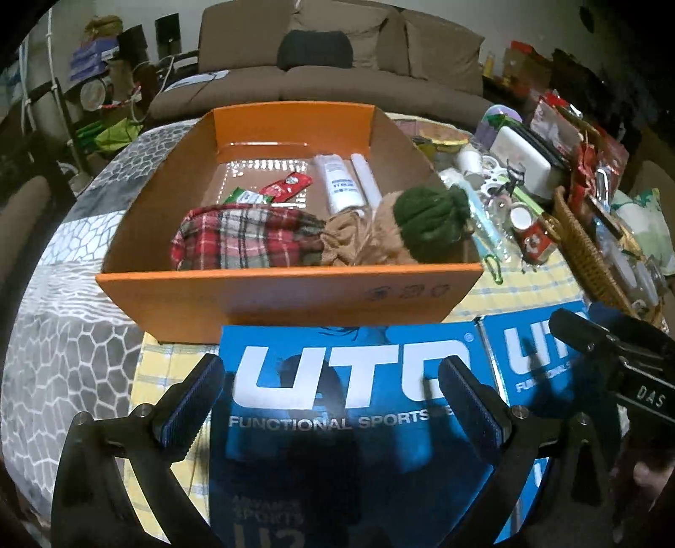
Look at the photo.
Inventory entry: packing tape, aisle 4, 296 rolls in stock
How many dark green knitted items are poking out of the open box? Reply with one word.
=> One
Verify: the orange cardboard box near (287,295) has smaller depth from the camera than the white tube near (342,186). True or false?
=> true
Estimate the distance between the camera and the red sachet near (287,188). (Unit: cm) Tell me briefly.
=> Approximately 30 centimetres.
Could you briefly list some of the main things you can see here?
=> Orange box, plaid cloth, white tube, blue packaging, wicker basket, sofa
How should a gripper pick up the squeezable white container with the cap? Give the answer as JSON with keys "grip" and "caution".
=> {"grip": "close the jaws gently across the middle of its body", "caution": "avoid squeezing hard, as the contents could leak out"}
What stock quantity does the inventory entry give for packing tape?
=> 296 rolls
